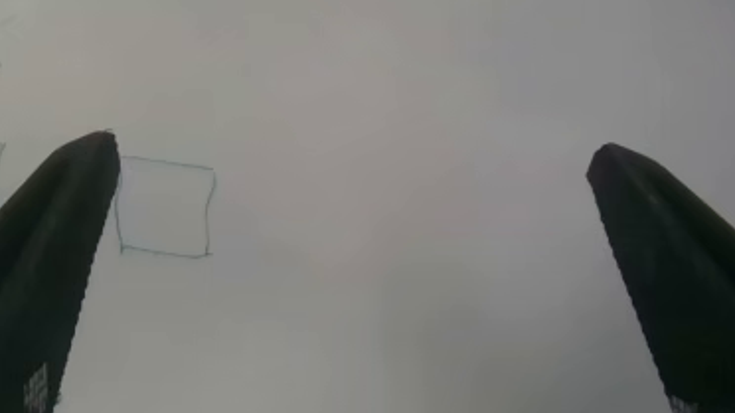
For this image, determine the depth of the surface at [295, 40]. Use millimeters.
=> approximately 329 millimeters
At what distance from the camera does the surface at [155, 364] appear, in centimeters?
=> approximately 33.3 centimeters
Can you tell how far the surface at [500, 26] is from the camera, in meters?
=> approximately 0.345 meters
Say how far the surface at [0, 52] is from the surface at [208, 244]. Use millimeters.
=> approximately 143 millimeters
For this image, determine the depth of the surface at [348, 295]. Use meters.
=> approximately 0.346 meters
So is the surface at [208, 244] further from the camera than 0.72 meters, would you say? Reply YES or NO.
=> NO
